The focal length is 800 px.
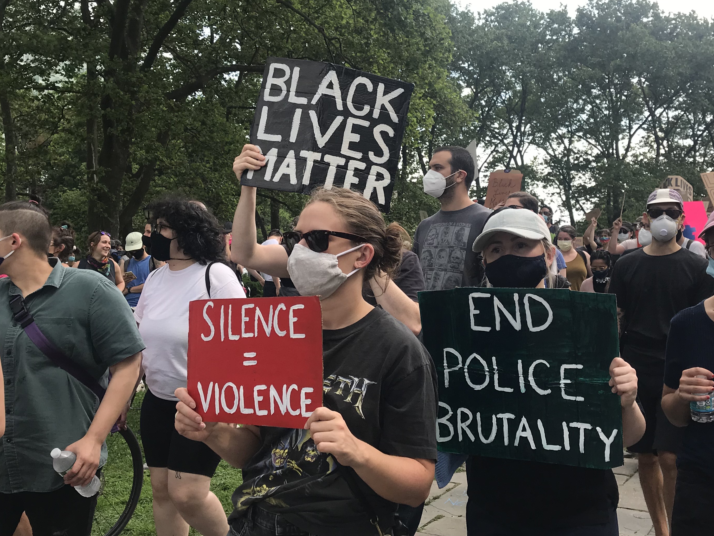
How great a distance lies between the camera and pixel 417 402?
2.16 m

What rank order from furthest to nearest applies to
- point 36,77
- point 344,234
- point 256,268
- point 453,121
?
1. point 453,121
2. point 36,77
3. point 256,268
4. point 344,234

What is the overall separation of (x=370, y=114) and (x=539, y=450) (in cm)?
201

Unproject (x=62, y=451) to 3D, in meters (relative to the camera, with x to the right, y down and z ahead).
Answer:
(-1.14, 0.71, 3.18)

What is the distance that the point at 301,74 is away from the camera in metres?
3.93

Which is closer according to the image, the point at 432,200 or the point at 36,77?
the point at 36,77

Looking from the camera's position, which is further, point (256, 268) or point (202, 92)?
point (202, 92)

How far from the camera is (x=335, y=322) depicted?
7.68ft

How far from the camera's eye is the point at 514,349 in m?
2.57

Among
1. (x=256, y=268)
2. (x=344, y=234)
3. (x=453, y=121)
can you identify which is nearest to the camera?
(x=344, y=234)

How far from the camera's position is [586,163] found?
36860 mm

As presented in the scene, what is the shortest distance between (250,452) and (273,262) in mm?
1273

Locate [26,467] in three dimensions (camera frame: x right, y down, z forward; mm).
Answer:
(-1286, 778, 3202)

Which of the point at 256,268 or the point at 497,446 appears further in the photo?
the point at 256,268

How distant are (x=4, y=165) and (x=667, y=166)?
27459 millimetres

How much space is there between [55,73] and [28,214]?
14.9 metres

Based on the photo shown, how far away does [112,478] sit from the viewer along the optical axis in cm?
679

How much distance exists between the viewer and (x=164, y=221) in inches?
167

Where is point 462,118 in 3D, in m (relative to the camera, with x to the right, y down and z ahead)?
(3.72, -5.27, 27.82)

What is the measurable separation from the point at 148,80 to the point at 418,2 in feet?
19.6

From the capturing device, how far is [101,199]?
16.9m

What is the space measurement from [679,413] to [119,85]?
15.0 metres

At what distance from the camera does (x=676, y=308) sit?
4514 mm
